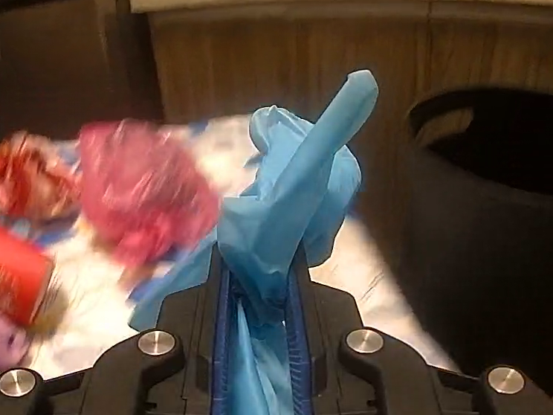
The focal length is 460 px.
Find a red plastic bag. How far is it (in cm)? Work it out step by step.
Position in the image: (146, 195)
Endpoints: (96, 123), (179, 247)
Apparent size = √((179 − 96)² + (247 − 123)²) = 149 px
True size ≈ 11.4 cm
Distance = focal length × true size ÷ apparent size = 460 × 11.4 ÷ 149 = 35.2 cm
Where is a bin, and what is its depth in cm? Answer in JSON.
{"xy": [501, 275], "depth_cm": 26.4}
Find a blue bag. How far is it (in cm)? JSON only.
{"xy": [302, 191], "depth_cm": 10.0}
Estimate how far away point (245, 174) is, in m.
0.477
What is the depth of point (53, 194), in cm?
36.3
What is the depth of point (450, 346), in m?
0.316
